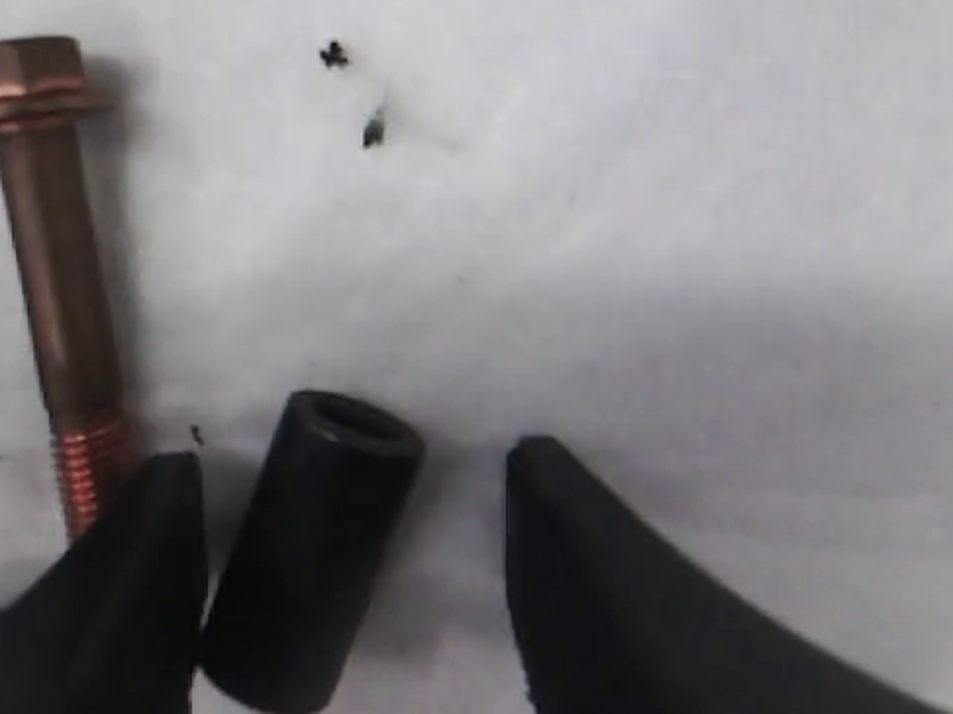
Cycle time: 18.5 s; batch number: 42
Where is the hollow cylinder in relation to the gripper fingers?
The hollow cylinder is between the two gripper fingers.

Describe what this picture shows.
A black hollow cylinder sits between two dark gripper fingers on a pale surface, with a copper-coloured bolt at the left and a few small dark specks nearby.

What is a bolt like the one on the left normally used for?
Fastening parts together

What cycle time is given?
The cycle time is 18.5 s.

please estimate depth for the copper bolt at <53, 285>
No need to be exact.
12 centimetres

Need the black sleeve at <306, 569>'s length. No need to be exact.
4 centimetres

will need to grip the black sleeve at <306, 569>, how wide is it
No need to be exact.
2 centimetres

